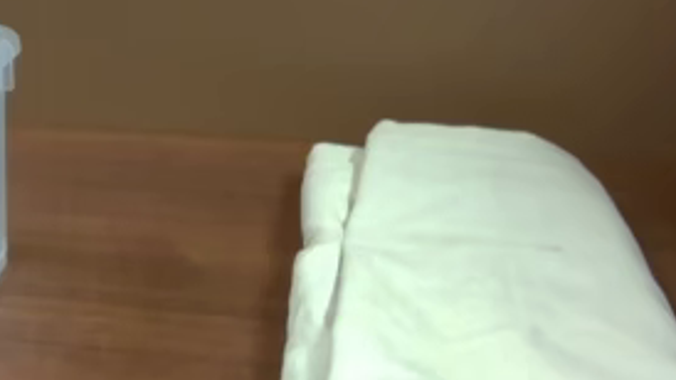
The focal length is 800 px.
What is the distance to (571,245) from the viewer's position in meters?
0.445

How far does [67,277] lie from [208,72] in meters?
0.219

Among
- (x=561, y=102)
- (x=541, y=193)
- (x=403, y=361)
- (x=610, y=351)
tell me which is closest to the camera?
(x=403, y=361)

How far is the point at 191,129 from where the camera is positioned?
2.040 ft

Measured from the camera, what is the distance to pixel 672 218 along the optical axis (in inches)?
22.14

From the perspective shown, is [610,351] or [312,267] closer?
[610,351]

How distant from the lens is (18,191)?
1.724 feet

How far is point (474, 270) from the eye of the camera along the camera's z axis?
414 millimetres

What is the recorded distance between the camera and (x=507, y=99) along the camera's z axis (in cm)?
61.7

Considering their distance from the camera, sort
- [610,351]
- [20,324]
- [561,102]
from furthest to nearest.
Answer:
1. [561,102]
2. [20,324]
3. [610,351]

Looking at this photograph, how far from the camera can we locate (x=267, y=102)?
61.3cm

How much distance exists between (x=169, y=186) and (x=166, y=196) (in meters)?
0.013

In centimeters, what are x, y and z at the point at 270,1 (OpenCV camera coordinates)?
(-5.0, -13.6, 57.4)

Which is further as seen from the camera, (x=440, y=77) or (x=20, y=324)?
(x=440, y=77)

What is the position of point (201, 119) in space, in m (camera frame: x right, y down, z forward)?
(-0.108, -0.055, 0.618)

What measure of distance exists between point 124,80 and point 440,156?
9.69 inches

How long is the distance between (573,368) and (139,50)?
382mm

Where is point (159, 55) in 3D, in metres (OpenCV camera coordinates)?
(-0.135, -0.102, 0.591)

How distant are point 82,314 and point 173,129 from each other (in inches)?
9.35

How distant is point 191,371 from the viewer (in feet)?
1.261

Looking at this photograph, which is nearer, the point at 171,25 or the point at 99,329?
the point at 99,329

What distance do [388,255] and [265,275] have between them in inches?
3.20

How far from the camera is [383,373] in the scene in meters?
0.329
